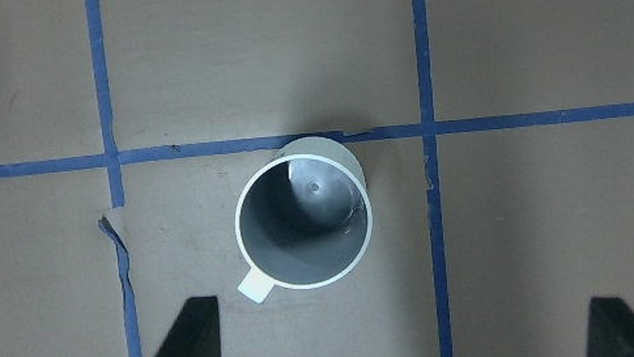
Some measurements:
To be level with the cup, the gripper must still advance 29.3 cm.
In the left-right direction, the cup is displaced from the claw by 5.2 cm to the left.
